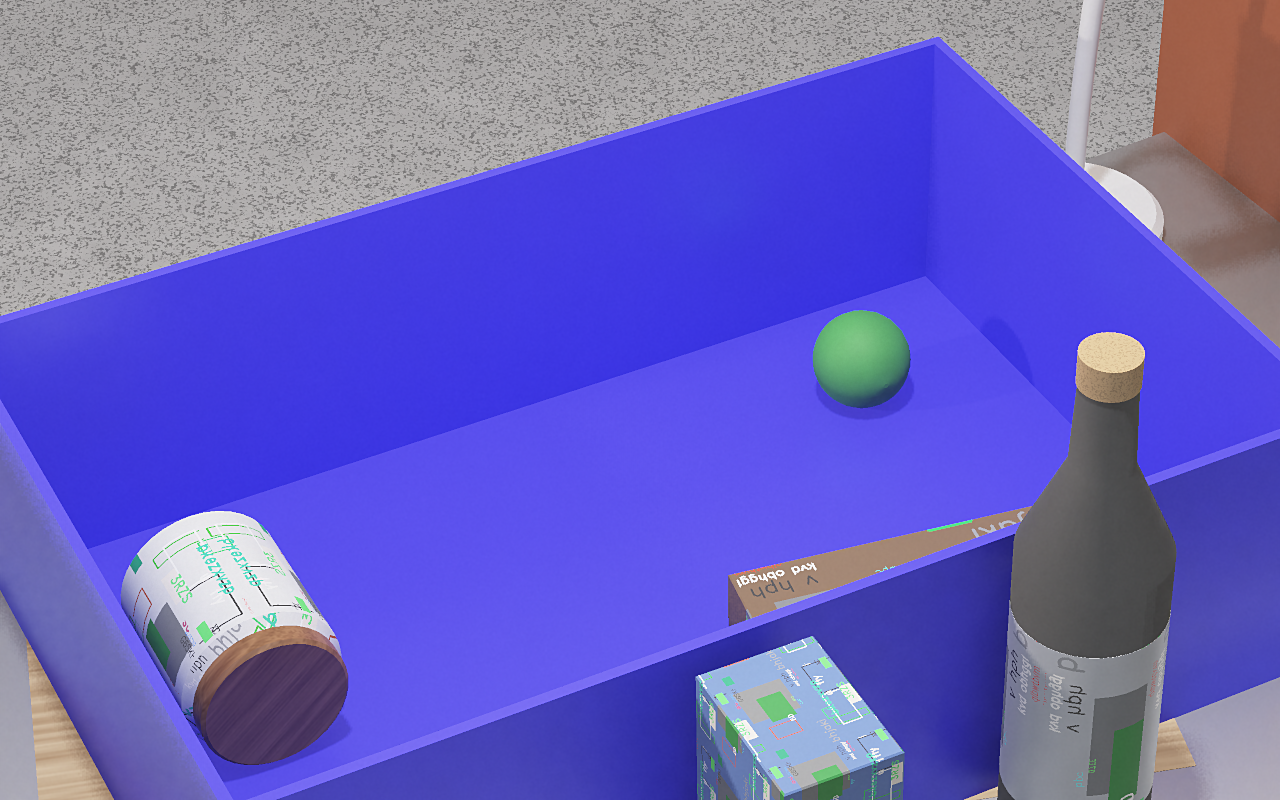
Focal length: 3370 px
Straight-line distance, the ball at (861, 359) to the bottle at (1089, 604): 0.40 meters.
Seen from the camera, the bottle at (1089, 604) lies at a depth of 1.56 meters.
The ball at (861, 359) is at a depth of 1.92 meters.
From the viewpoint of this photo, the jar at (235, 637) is 1.70 meters away.
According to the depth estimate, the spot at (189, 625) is 1.71 meters from the camera.
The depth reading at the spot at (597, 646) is 1.81 meters.
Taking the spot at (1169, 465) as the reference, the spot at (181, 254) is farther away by 1.33 meters.
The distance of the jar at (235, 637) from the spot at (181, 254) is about 1.53 meters.
